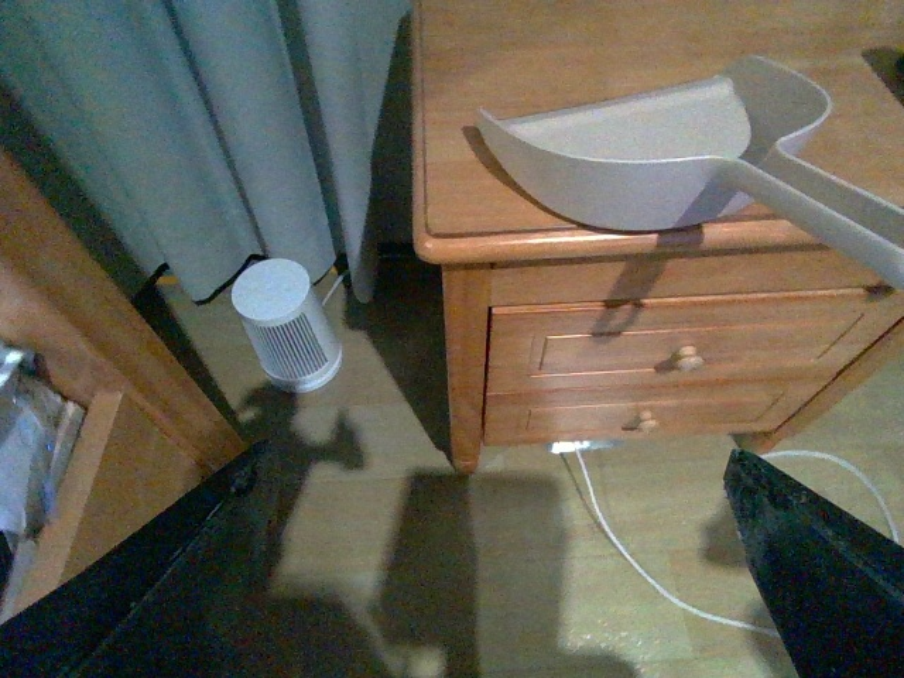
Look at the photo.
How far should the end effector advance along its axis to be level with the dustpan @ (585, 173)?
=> 26.1 centimeters
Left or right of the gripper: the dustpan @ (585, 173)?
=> right
